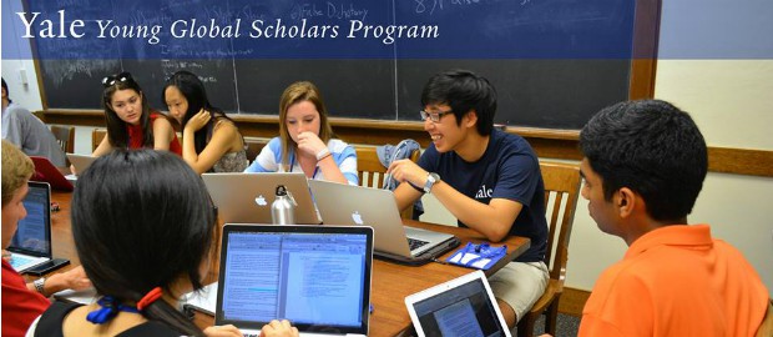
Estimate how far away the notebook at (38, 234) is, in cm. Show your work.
Edge pixels: (30, 182), (52, 271)
Real size ≈ 28.7 cm
Apparent size = √((52 − 30)² + (271 − 182)²) = 92 px
Focal length ≈ 570 px
Distance from the camera = focal length × real size / apparent size = 570 × 28.7 / 92 = 177.8 cm
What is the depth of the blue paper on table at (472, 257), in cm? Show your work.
Edge pixels: (445, 261), (506, 246)
Real size ≈ 18.3 cm
Apparent size = √((506 − 445)² + (261 − 246)²) = 63 px
Distance from the camera = focal length × real size / apparent size = 570 × 18.3 / 63 = 165.6 cm
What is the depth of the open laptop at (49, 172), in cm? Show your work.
Edge pixels: (31, 159), (72, 182)
Real size ≈ 21.3 cm
Apparent size = √((72 − 31)² + (182 − 159)²) = 47 px
Distance from the camera = focal length × real size / apparent size = 570 × 21.3 / 47 = 258.3 cm
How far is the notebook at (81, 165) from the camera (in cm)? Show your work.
Edge pixels: (67, 158), (96, 158)
Real size ≈ 12.5 cm
Apparent size = 96 − 67 = 29 px
Distance from the camera = focal length × real size / apparent size = 570 × 12.5 / 29 = 245.7 cm
